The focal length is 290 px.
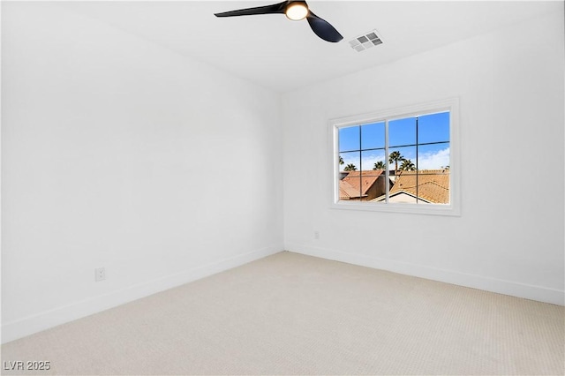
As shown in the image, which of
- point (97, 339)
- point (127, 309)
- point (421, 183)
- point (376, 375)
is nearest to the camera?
point (376, 375)

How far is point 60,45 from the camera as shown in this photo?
234 cm

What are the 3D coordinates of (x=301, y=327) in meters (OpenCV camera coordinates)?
(0.15, 1.08, 2.20)

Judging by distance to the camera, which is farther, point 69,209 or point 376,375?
point 69,209

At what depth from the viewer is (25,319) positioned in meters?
2.14

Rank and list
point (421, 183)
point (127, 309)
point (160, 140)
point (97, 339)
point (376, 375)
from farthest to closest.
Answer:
1. point (421, 183)
2. point (160, 140)
3. point (127, 309)
4. point (97, 339)
5. point (376, 375)

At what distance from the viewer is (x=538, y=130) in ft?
8.54

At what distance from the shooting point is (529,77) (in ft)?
8.66

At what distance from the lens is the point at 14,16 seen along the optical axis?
212 centimetres

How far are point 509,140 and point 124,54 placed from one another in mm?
3783

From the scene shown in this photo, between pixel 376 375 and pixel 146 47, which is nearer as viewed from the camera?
pixel 376 375

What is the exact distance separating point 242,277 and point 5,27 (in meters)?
2.99

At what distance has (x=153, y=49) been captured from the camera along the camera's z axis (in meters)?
2.95

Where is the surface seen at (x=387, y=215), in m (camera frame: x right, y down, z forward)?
(1.31, 0.35, 3.58)

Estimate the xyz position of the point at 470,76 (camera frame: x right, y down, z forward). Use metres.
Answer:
(1.94, -1.15, 2.94)

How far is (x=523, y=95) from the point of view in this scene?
2666mm

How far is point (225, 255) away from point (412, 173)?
2624mm

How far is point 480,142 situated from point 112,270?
3.80 metres

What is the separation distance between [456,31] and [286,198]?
2.97 m

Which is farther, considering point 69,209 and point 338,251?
point 338,251

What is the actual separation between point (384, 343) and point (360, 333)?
19 cm

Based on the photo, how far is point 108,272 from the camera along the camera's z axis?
2.61 meters

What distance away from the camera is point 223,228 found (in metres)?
3.68
